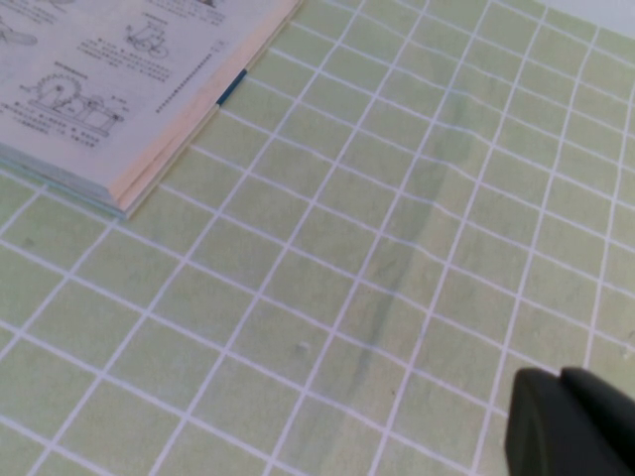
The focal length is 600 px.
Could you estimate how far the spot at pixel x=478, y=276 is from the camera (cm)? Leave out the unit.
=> 37.4
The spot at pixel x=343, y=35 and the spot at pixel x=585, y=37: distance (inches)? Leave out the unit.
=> 8.8
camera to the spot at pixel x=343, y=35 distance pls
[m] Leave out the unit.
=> 0.474
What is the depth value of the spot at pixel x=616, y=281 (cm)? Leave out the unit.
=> 39.5
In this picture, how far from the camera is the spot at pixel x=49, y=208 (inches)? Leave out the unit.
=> 13.4
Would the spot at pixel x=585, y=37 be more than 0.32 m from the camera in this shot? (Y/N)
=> Y.
